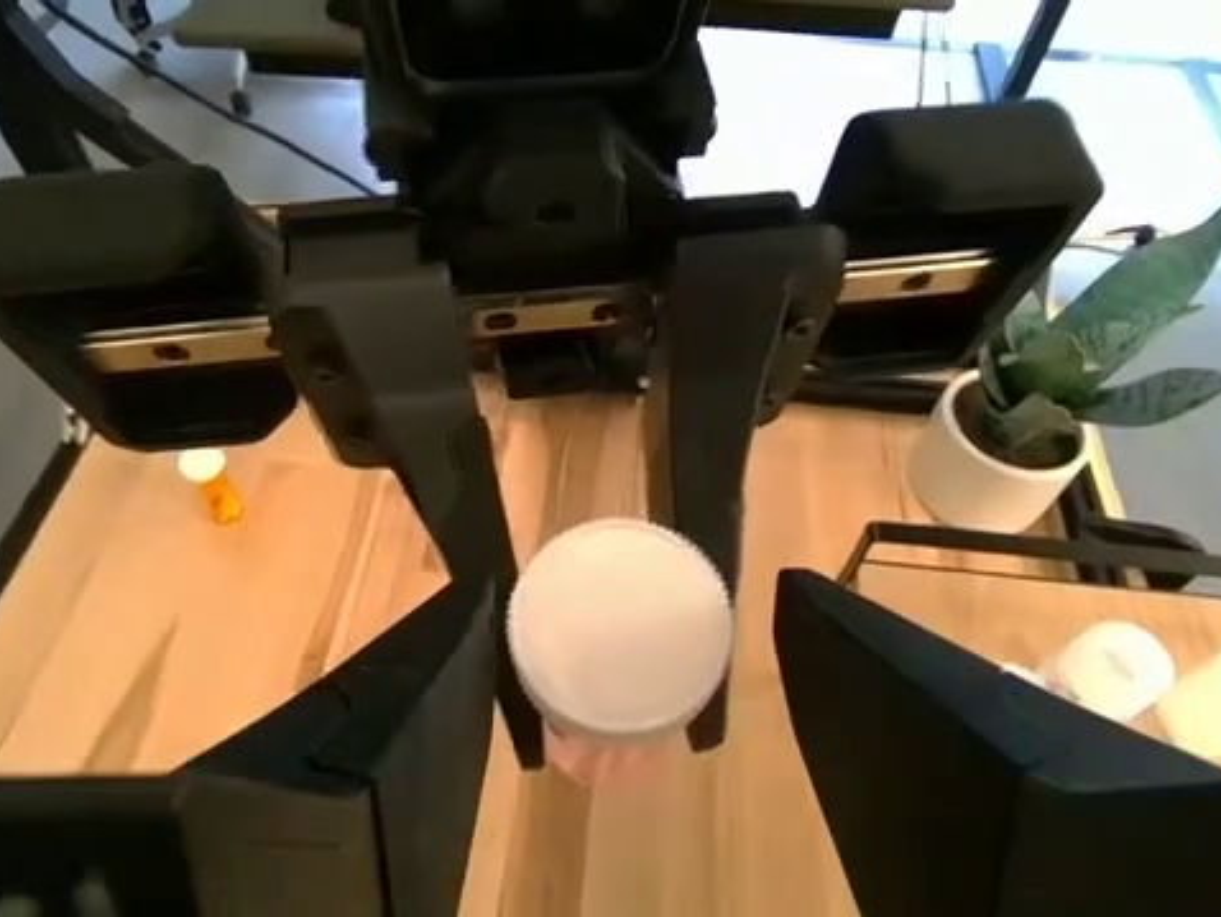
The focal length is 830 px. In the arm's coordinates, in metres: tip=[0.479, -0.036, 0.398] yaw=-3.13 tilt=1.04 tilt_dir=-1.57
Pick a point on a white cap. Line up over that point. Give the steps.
White cap: pixel (619, 604)
Spot straight below the gripper: (650, 602)
Error right in the picture ~ -0.005 m
Error up in the picture ~ -0.003 m
Picture right, in the arm's axes = (cos(yaw), sin(yaw)) = (cos(-3.13), sin(-3.13)) = (-1.000, -0.012)
Picture up, in the arm's axes = (-sin(yaw), cos(yaw)) = (0.012, -1.000)
Move = error right * picture right + error up * picture up = -0.005 * (-1.000, -0.012) + (-0.003) * (0.012, -1.000) = (0.005, 0.003) m
Goal = tip + move = (0.479, -0.036) + (0.005, 0.003) = (0.484, -0.033) m
Length of the move = sqrt(0.005**2 + 0.003**2) = 0.006 m
Lined up before moving (within 0.02 m)? 0.006 < 0.02, so yes
